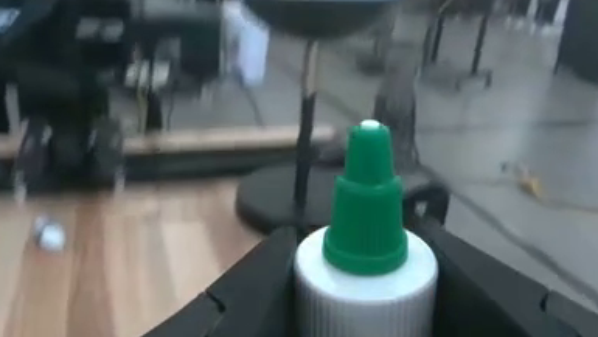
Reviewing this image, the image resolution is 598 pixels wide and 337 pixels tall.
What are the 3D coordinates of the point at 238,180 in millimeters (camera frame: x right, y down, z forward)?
(-80, 16, 675)

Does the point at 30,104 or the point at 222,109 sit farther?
the point at 222,109

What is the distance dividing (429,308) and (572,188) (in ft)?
10.221

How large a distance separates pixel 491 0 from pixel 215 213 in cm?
499.7

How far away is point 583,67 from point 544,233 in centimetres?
306.7

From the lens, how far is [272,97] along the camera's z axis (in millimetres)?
3864

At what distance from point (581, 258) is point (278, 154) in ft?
6.502

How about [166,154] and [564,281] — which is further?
[564,281]

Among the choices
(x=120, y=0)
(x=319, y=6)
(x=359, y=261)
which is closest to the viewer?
(x=359, y=261)

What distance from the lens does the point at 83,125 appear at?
1.963ft

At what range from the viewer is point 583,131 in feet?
12.472

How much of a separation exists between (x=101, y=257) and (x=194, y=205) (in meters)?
0.135

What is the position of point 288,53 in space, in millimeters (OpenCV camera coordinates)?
(-111, -1183, 5188)

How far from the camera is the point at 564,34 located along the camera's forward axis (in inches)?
185.13

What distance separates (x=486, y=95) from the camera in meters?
4.478

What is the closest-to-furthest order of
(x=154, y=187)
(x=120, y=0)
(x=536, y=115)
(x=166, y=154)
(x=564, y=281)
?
(x=120, y=0), (x=154, y=187), (x=166, y=154), (x=564, y=281), (x=536, y=115)

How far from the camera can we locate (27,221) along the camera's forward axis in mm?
539

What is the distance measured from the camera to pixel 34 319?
41.0cm

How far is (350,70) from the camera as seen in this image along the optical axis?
4.867 metres

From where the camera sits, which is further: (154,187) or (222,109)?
(222,109)

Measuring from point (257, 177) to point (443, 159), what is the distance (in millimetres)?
2614

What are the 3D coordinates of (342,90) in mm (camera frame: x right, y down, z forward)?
(367, -654, 4240)

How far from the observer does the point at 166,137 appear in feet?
2.441
